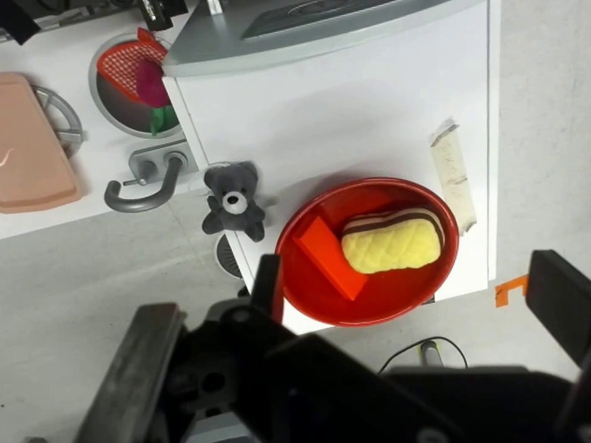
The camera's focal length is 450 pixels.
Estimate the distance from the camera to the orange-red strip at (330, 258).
408 mm
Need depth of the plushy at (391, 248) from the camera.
375 mm
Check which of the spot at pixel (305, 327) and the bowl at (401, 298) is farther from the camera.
The spot at pixel (305, 327)
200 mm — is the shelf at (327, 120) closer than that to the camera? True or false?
False
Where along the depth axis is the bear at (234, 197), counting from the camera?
360 mm
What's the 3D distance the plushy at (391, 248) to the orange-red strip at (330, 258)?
60 mm
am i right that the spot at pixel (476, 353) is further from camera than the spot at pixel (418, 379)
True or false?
True
